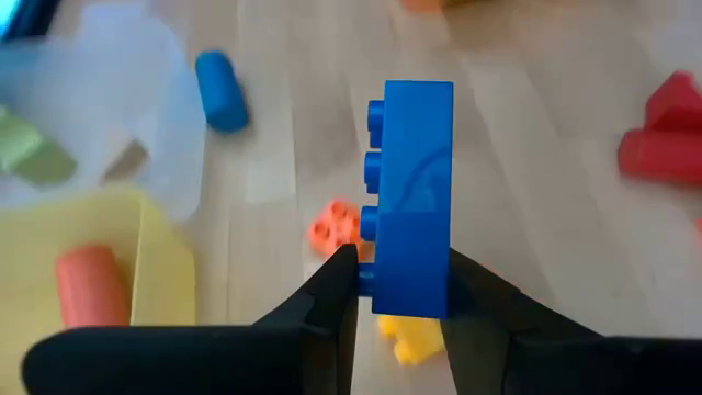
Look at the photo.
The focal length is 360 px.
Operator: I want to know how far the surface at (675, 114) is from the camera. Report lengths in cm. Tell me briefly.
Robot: The estimated depth of the surface at (675, 114) from the camera is 22.2 cm.
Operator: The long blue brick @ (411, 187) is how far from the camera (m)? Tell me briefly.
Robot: The camera is separated from the long blue brick @ (411, 187) by 0.095 m.
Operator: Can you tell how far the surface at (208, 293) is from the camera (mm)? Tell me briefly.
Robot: The z-distance from the camera to the surface at (208, 293) is 218 mm.
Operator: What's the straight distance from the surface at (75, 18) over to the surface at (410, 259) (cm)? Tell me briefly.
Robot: The surface at (75, 18) and the surface at (410, 259) are 45.3 cm apart.
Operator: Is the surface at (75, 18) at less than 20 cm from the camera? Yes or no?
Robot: No.
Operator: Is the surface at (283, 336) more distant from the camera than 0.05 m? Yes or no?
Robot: No.
